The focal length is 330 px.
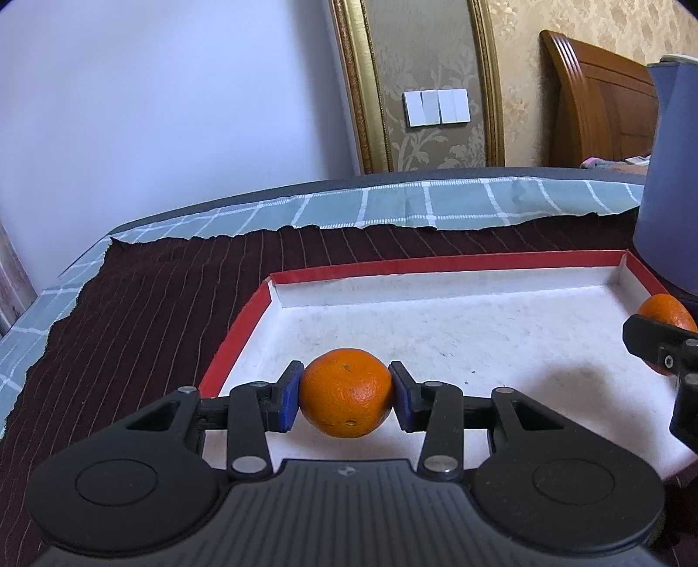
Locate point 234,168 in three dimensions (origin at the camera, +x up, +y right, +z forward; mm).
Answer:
(328, -298, 799)

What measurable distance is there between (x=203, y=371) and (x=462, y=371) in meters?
0.19

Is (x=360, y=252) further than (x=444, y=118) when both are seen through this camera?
No

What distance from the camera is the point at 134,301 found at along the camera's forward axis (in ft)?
1.12

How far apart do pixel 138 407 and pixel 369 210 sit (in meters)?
0.36

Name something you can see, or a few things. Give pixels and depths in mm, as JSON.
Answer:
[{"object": "checked teal cloth", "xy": [415, 204], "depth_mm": 421}, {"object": "dark striped cloth", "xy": [152, 305], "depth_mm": 323}]

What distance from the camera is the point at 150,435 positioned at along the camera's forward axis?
6.3 cm

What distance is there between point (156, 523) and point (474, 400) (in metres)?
0.10

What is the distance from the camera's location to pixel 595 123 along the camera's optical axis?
2.215ft

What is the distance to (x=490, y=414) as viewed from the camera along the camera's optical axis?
3.45 inches

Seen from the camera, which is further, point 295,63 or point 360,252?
point 295,63

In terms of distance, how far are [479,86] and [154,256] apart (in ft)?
2.73

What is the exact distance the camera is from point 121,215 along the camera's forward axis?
800 mm

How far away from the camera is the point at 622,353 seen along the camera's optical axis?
166 millimetres

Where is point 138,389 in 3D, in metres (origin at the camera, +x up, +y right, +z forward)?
(-0.082, -0.171, 0.222)

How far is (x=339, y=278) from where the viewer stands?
25.4 cm

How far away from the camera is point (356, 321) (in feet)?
0.81

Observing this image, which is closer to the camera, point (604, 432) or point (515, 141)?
point (604, 432)
